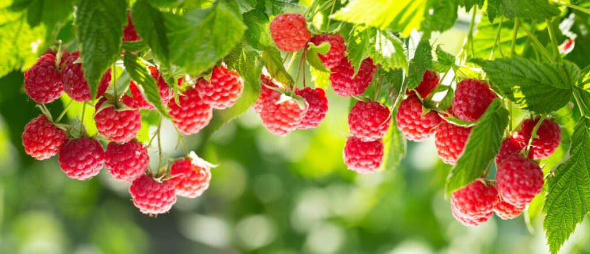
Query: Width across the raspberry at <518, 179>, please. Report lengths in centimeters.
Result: Around 2.2 centimeters across.
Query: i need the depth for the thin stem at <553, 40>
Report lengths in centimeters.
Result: 32.0 centimeters.
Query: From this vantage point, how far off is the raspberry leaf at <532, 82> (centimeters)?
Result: Close to 28.5 centimeters.
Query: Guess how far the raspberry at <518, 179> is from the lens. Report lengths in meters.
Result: Maybe 0.285 meters.
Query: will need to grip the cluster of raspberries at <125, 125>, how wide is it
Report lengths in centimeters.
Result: Around 8.7 centimeters, I'd say.
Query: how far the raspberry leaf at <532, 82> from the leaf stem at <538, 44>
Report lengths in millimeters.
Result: Roughly 44 millimeters in a straight line.
